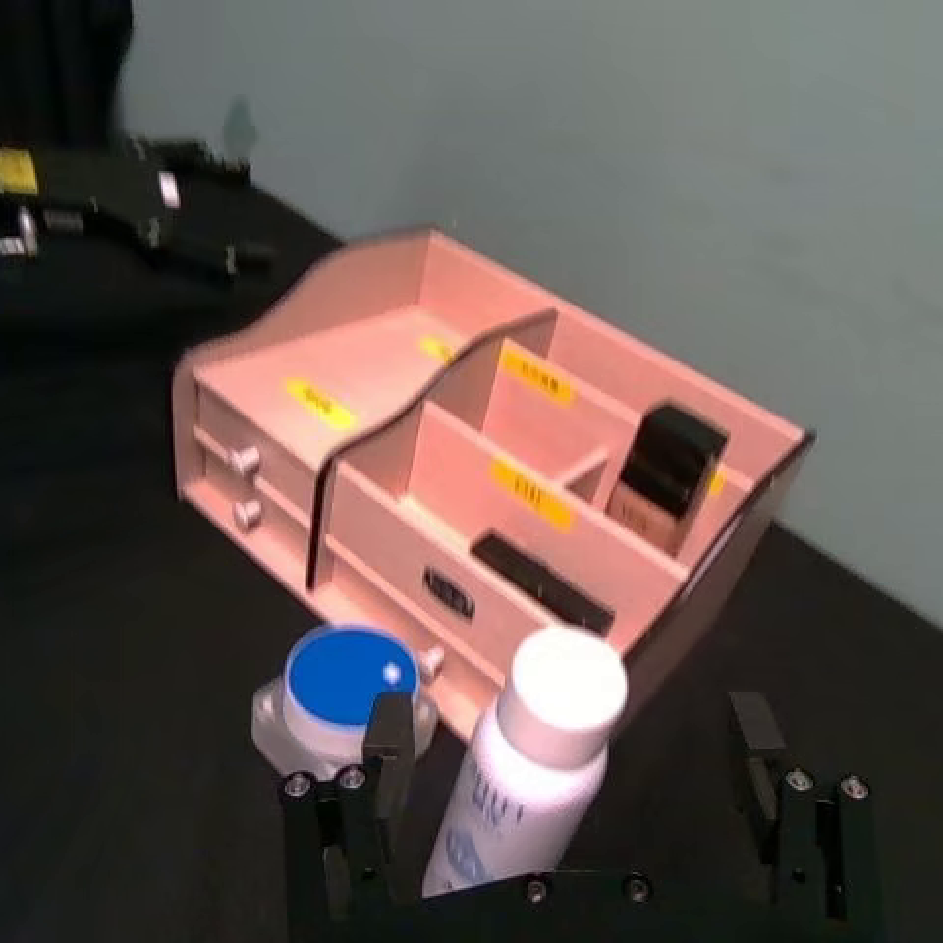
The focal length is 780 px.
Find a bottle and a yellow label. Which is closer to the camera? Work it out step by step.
Bottle: at (535, 761), depth ≈ 22.6 cm
Yellow label: at (509, 480), depth ≈ 37.8 cm
Depths: 22.6 < 37.8
Answer: bottle
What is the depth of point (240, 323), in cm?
62.2
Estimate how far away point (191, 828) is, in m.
0.30
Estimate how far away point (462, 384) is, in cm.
41.7
